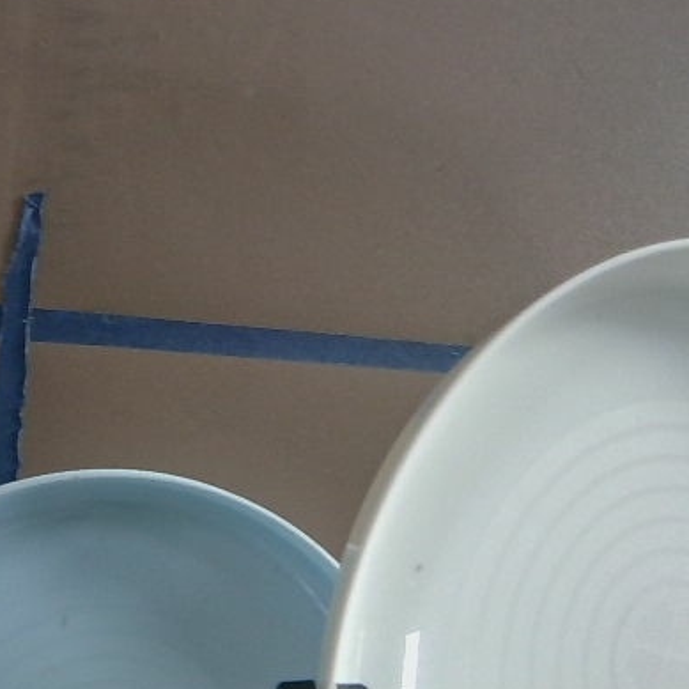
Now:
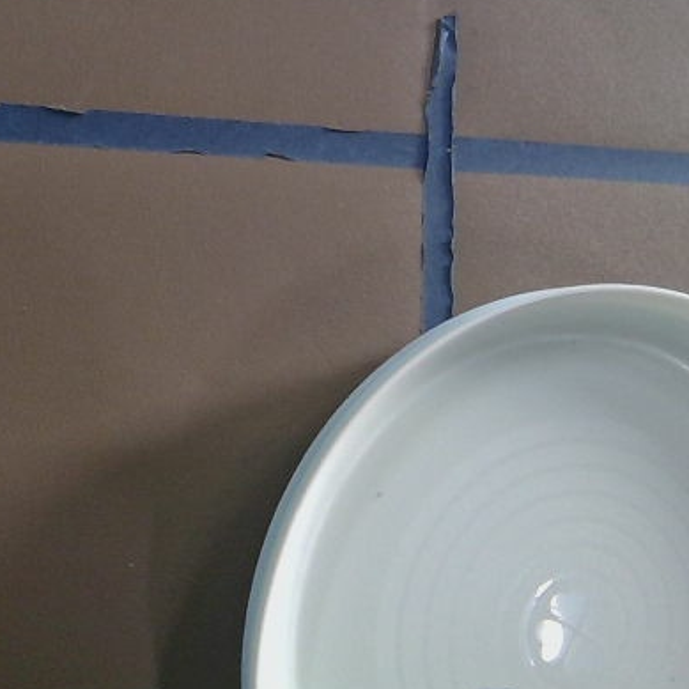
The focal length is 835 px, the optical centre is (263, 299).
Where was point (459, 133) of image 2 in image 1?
[37, 305]
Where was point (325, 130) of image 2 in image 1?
out of view
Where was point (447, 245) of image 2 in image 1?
[16, 412]
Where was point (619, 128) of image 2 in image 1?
[209, 304]
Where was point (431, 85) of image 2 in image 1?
[10, 259]
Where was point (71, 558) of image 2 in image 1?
out of view
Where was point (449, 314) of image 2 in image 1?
[10, 480]
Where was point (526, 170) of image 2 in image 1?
[107, 343]
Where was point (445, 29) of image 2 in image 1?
[29, 206]
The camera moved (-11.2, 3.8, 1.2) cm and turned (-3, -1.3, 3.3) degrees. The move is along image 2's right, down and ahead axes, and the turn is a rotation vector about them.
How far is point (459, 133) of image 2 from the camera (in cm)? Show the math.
Same point in image 1: (37, 305)
Lens distortion: small
Without the rotation = (37, 305) rotated by (3, 1.3, -3.3) degrees = (57, 274)
Shift in x = 57 - 459 = -402 px
Pixels from centre = 57 - 263 = -206 px
Depth = (focal length * move right - pixels from centre * move ahead) / shift = (835 * (-11.2) - (-206) * 1.2) / (-402) = (-9352 - (-247.2)) / (-402) = -9104.8 / (-402) = 22.6 cm
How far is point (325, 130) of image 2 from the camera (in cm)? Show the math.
Same point in image 1: out of view, so can't triangulate
Depth by eye ≈ 21.7 cm
